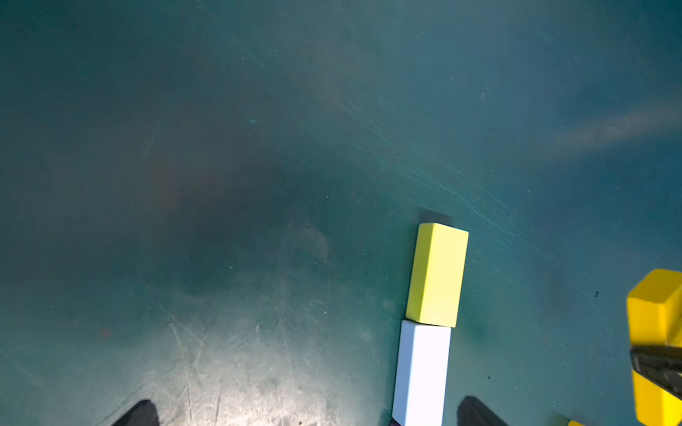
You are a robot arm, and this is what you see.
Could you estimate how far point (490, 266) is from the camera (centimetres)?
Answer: Point (490, 266) sits about 23.5cm away.
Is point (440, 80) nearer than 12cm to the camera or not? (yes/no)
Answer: No
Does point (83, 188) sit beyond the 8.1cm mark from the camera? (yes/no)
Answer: Yes
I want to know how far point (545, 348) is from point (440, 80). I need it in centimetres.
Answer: About 21.4cm.
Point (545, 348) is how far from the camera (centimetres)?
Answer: Point (545, 348) sits about 25.9cm away.
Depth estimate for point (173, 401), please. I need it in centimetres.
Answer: Estimated at 13.9cm.
